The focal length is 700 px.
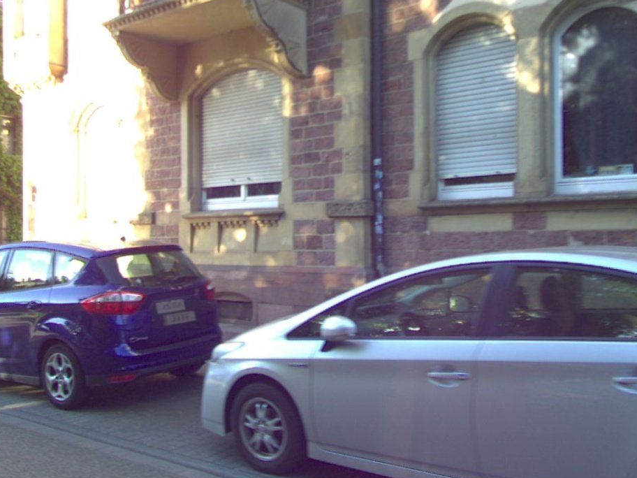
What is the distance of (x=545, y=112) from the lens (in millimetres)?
7470

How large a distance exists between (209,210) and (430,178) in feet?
11.8

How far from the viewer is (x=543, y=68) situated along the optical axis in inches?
295

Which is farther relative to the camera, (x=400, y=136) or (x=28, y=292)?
(x=400, y=136)

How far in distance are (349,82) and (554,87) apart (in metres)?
2.36

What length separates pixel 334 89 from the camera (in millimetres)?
8719

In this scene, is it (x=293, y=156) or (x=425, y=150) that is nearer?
(x=425, y=150)

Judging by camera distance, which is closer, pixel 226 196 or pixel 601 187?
pixel 601 187

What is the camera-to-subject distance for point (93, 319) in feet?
20.2

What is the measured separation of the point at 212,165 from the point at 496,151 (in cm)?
422

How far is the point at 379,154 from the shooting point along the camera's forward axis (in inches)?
334

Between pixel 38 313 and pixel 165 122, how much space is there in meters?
4.68

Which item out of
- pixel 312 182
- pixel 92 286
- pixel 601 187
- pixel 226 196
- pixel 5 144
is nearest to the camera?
pixel 92 286

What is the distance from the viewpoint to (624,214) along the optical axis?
275 inches

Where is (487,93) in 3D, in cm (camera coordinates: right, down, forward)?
(190, -160, 804)

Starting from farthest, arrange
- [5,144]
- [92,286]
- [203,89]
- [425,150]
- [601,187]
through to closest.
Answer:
[5,144]
[203,89]
[425,150]
[601,187]
[92,286]

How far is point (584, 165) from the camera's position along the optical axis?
763 cm

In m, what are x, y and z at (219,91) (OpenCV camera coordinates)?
(-1.46, -2.11, 10.17)

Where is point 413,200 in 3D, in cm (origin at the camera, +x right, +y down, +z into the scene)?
(111, -44, 832)

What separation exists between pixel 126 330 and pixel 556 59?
17.2 feet

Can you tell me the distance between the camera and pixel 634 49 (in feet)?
23.9

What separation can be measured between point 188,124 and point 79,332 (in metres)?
4.72

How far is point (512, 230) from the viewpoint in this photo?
301 inches
